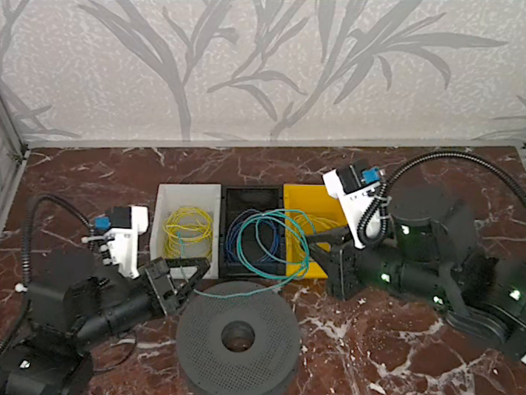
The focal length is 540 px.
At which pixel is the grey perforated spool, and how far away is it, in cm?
(238, 343), 92.7 cm
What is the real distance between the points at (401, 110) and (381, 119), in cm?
4.9
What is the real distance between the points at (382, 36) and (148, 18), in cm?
45.9
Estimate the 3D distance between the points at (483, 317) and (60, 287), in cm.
39.6
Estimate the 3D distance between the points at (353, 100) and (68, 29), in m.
0.609
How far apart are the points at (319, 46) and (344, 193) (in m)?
0.578
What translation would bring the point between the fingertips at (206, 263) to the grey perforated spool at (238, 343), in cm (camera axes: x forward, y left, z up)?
21.2, -3.7, -16.5
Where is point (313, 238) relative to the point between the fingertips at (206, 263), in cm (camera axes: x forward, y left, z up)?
-5.2, -13.5, 3.7
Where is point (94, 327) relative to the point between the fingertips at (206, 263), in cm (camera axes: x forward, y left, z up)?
-11.7, 11.4, -5.6
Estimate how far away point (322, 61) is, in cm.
111.9
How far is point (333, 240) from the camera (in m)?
0.621
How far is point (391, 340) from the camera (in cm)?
94.0
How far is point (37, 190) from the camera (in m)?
1.157
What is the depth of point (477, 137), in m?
1.280
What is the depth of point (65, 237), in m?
1.080
